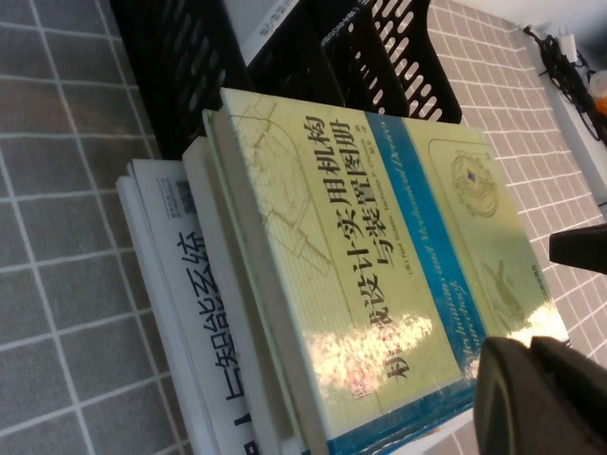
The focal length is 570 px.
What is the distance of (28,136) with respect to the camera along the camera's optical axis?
1.210ft

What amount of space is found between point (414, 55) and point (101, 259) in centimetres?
31.6

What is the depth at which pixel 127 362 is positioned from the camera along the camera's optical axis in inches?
13.57

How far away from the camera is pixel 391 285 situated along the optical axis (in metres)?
0.30

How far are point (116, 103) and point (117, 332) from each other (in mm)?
174

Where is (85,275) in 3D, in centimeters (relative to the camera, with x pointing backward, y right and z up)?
(-35.2, -13.1, -2.5)

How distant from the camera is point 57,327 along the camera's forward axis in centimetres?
32.9

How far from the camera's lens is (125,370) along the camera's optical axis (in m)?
0.34

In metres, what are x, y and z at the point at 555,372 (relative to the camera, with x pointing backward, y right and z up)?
(-0.096, 0.042, -0.023)

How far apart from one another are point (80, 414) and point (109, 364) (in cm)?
3.2

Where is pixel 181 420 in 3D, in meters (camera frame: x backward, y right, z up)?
(-0.346, -0.071, -0.112)

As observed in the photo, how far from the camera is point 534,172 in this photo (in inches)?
33.55

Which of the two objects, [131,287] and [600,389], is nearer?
[600,389]

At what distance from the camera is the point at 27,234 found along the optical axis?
341 millimetres

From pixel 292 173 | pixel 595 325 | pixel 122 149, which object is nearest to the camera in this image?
pixel 292 173

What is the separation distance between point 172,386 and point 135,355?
29 millimetres

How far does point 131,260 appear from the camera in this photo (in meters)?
0.37

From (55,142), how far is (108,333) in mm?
133

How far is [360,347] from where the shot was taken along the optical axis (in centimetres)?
27.2

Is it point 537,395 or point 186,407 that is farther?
point 186,407

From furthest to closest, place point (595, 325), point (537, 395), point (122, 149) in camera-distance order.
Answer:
1. point (595, 325)
2. point (122, 149)
3. point (537, 395)

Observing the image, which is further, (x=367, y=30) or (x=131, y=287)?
(x=367, y=30)

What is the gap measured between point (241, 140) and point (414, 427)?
0.527 feet
